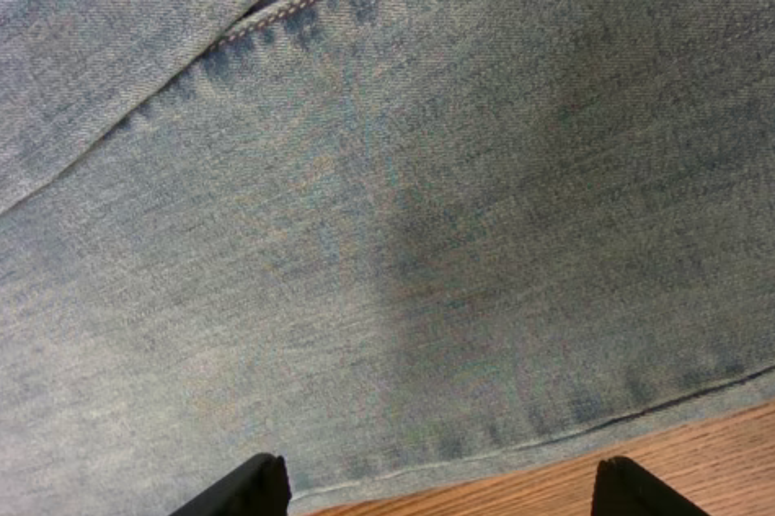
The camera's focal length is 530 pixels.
**Question:** How big is the gap between the gripper tips and the denim at pixel (438, 242)?
**Answer:** 2.8 inches

